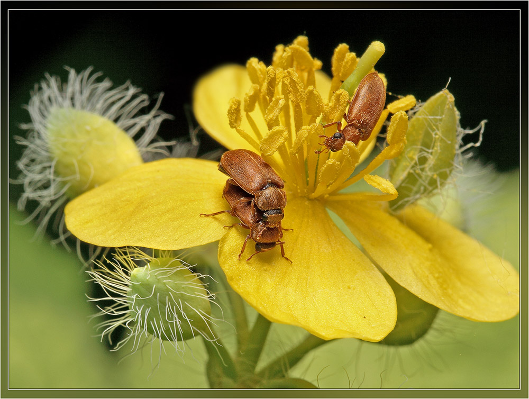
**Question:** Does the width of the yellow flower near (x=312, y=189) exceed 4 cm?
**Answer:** No

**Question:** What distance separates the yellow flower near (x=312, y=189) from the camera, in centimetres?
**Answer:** Roughly 3.7 cm

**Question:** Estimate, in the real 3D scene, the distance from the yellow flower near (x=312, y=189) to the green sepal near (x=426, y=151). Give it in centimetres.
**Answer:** Roughly 0.6 cm

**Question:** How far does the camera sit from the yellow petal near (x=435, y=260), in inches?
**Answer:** Roughly 1.5 in

